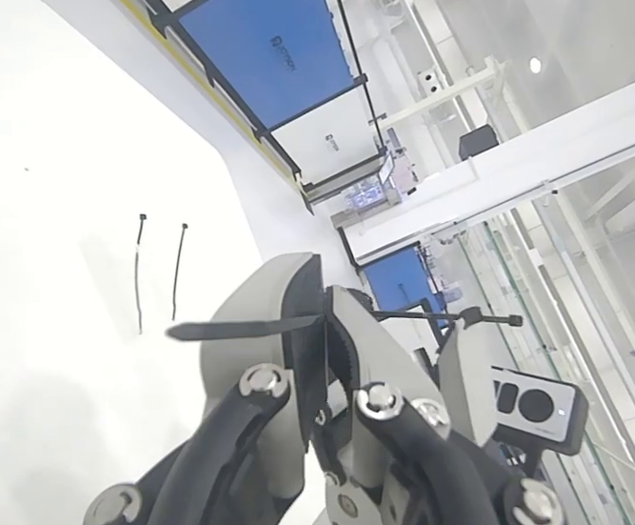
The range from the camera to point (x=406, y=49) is 471 cm.
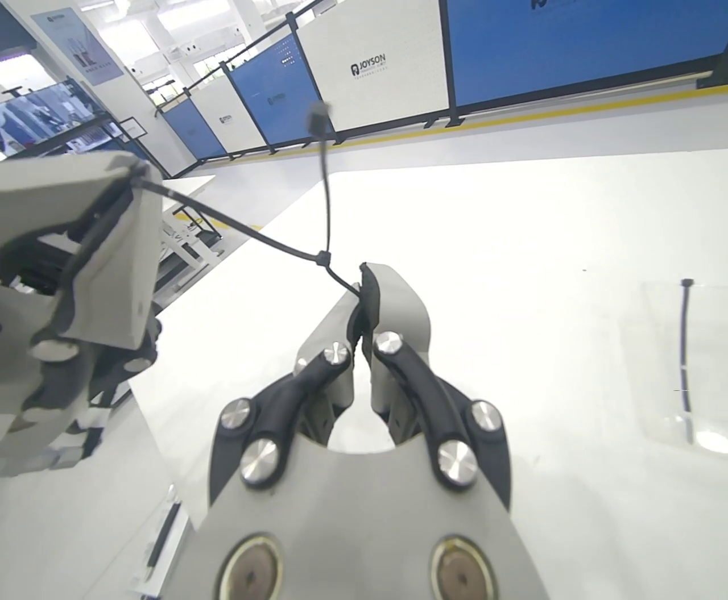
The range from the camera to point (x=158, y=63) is 345 cm.
